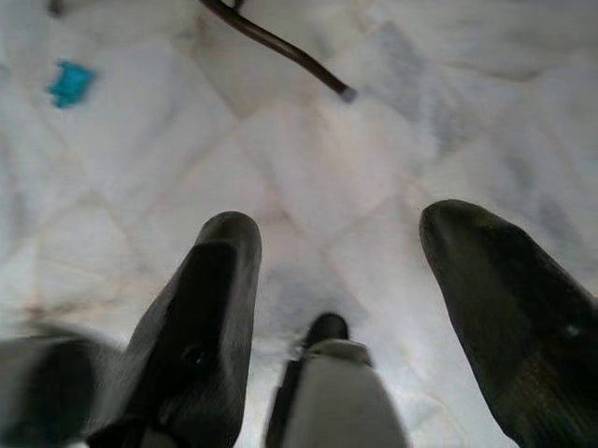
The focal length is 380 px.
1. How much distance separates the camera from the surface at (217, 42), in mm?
I'd say 761 millimetres.
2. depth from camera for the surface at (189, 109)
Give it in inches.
The surface at (189, 109) sits about 28.9 inches away.
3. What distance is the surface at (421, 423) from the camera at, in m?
Roughly 0.608 metres from the viewpoint.
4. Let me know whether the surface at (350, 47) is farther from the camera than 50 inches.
nope
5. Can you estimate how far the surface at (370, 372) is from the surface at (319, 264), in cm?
It comes to 41.2 centimetres.
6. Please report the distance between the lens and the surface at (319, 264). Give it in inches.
Its depth is about 25.5 inches.
